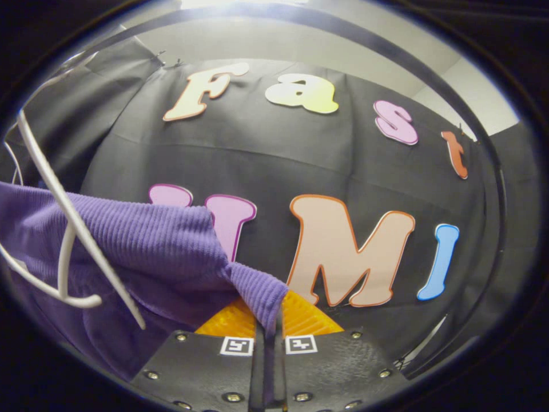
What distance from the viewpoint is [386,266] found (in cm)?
38.4

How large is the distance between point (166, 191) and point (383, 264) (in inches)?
23.37

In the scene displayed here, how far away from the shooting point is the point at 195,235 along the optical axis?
0.345 feet

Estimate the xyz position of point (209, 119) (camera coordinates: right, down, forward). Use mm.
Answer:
(-192, -295, 465)

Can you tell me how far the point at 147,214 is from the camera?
0.10 meters

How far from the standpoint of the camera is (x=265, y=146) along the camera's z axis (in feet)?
1.41

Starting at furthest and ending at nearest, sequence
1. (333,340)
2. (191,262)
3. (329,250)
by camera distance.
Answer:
1. (329,250)
2. (191,262)
3. (333,340)

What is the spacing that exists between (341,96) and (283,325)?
699mm

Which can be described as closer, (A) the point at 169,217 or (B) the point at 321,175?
(A) the point at 169,217

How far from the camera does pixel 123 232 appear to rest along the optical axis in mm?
84

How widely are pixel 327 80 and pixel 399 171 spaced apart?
0.47 meters

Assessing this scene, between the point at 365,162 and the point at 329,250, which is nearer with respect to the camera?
the point at 329,250

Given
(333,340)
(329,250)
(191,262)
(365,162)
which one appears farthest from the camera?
(365,162)

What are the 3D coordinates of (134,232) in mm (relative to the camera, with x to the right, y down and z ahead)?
(-87, 18, 89)

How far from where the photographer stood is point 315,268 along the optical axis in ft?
1.21

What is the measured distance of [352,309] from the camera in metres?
0.37

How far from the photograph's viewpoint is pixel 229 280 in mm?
106

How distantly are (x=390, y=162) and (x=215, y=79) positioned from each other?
700 mm

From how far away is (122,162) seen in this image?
41.9 cm

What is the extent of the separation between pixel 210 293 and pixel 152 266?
5.0 centimetres

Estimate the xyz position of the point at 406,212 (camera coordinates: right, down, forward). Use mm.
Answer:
(364, 16, 407)

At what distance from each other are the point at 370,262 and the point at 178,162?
56.8 centimetres
